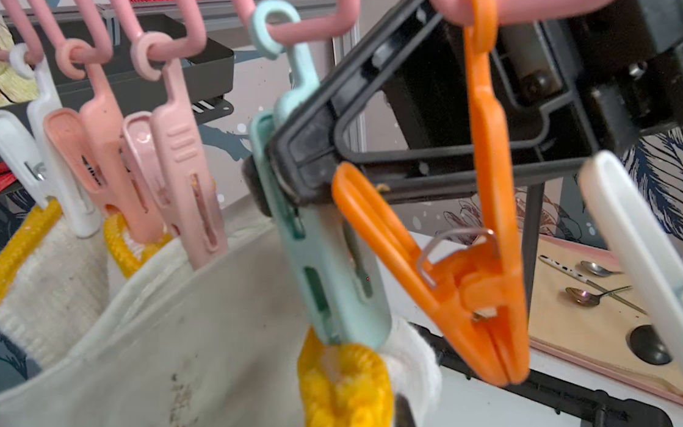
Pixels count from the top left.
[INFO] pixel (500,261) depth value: 3.2 inches
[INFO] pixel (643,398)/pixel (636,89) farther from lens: pixel (643,398)
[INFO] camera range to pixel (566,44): 3.9 inches
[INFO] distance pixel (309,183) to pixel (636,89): 3.5 inches
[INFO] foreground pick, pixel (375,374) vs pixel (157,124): pixel (375,374)
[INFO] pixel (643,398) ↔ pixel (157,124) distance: 22.7 inches
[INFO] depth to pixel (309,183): 3.4 inches
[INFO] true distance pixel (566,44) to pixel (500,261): 2.3 inches
